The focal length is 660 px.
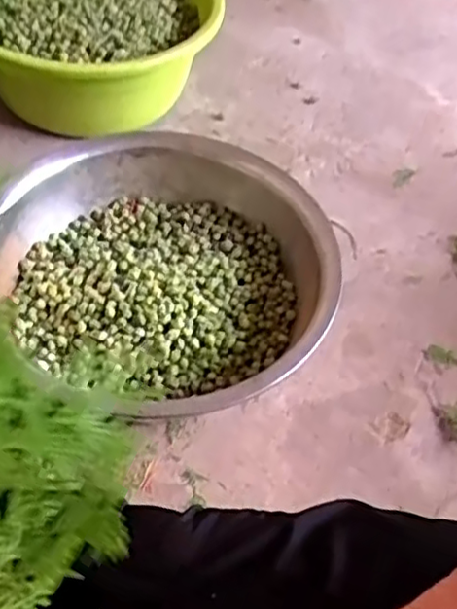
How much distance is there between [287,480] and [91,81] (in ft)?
2.025

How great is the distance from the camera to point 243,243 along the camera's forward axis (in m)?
0.910

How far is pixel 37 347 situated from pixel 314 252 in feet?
1.181

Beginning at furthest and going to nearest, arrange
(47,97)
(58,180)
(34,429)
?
1. (47,97)
2. (58,180)
3. (34,429)

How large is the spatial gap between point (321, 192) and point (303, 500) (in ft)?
1.706

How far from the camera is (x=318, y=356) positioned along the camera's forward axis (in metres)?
0.882

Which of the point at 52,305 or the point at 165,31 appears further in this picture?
the point at 165,31

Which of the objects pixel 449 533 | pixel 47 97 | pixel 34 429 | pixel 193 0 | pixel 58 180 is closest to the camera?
pixel 34 429

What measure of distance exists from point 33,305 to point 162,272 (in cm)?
16.7

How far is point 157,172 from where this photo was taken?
37.18 inches

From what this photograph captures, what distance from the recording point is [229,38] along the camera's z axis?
1.275 m

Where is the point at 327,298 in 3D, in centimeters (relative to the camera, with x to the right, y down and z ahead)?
(11.5, -0.7, 77.2)

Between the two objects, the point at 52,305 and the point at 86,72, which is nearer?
the point at 52,305

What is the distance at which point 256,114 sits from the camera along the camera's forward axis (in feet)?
3.888

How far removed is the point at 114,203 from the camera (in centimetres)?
93.5

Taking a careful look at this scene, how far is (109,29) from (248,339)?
0.562m

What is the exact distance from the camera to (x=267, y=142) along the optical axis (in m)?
1.165

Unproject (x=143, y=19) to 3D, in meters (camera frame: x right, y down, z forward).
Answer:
(-0.138, -0.460, 1.064)

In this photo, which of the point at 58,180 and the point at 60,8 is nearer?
the point at 58,180

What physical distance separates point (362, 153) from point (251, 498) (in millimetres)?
639

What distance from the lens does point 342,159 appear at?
3.694 ft

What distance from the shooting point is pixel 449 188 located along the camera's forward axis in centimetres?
113.8

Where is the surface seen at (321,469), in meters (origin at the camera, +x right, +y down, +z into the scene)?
(0.110, 0.196, 0.786)
